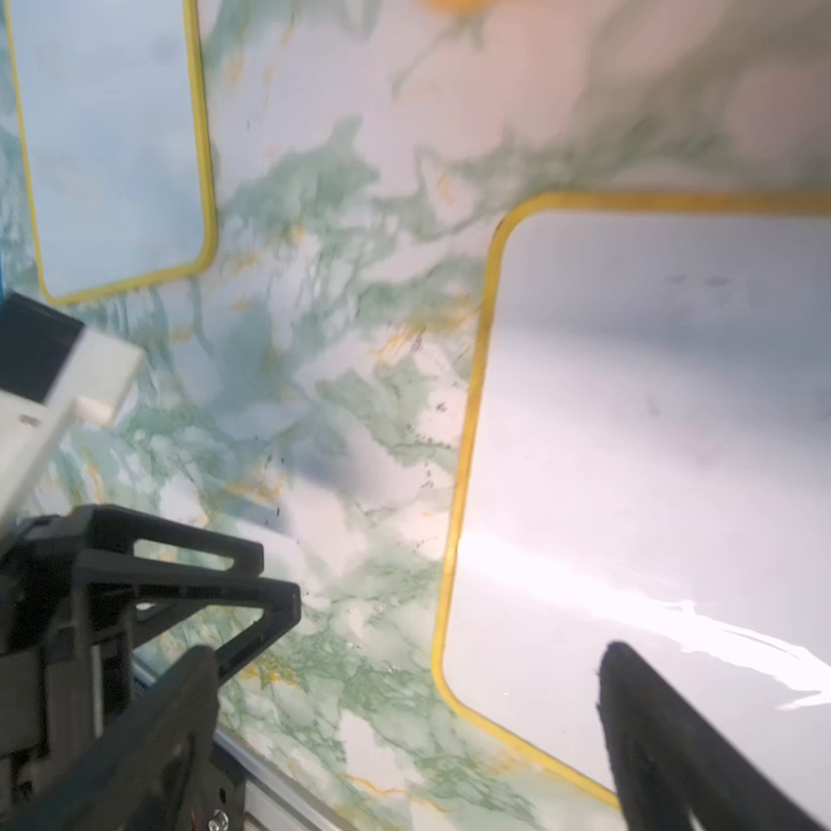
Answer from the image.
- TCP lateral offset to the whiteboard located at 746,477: Right by 116 mm.
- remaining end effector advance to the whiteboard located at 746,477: 64 mm.
